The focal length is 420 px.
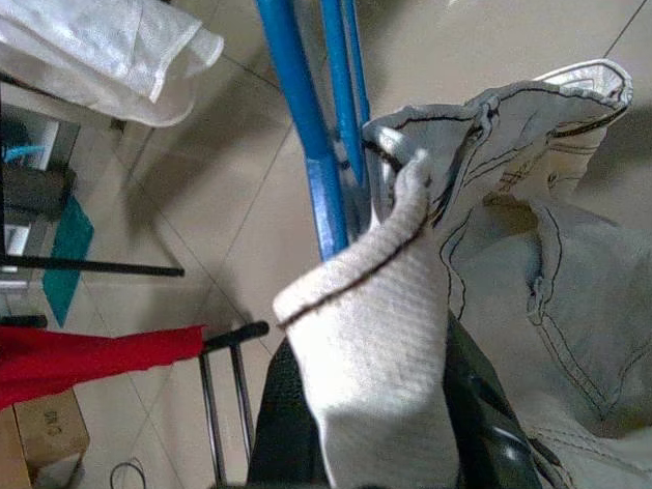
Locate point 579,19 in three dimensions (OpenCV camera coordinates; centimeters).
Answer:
(41.7, -37.1, 67.4)

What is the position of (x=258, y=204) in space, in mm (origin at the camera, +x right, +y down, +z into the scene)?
(-177, -103, 1094)

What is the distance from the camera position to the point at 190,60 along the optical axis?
502 mm

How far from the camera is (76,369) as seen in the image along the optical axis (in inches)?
30.30

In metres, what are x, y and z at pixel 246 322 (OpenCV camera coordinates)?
(-0.210, 0.207, 1.093)

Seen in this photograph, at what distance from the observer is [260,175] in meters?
1.095

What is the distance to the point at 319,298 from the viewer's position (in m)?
0.057

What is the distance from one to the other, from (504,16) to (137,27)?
2.082ft

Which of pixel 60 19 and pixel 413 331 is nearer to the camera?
pixel 413 331

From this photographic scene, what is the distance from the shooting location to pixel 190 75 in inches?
20.64

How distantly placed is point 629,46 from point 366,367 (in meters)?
0.800

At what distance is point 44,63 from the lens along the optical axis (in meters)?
0.453

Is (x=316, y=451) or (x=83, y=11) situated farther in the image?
(x=83, y=11)

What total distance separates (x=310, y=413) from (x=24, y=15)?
0.497 m

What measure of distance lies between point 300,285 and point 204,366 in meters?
1.155

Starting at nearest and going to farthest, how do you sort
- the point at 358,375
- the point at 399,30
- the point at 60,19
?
the point at 358,375 < the point at 60,19 < the point at 399,30

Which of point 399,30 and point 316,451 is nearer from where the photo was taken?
point 316,451

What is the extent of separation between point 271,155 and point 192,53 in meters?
0.580

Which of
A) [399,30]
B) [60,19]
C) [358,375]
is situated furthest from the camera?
[399,30]

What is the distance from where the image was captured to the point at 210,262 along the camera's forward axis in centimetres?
119.9

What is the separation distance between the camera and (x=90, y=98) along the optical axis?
1.701 feet

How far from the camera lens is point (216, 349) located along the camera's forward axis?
104.5cm

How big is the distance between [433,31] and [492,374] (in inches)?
35.55
